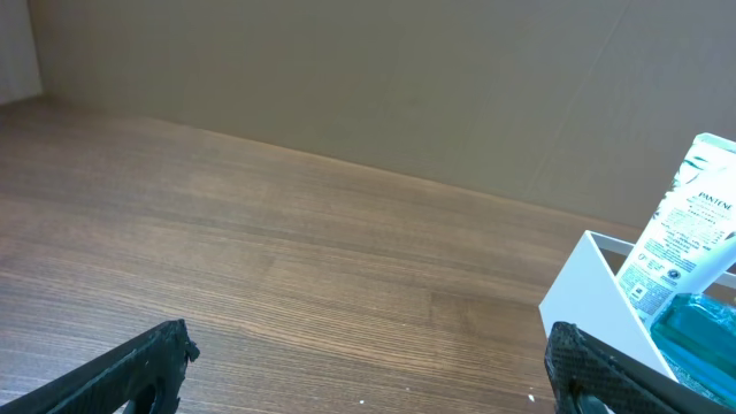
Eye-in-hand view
fingertips → the tube = 322mm
